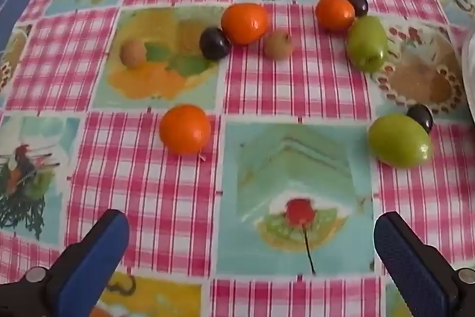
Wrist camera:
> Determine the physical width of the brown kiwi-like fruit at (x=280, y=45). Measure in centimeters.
2.4
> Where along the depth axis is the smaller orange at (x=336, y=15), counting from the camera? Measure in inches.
9.2
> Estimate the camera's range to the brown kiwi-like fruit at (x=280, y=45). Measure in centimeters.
23.0
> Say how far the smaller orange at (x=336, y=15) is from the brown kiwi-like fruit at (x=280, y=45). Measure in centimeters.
5.9
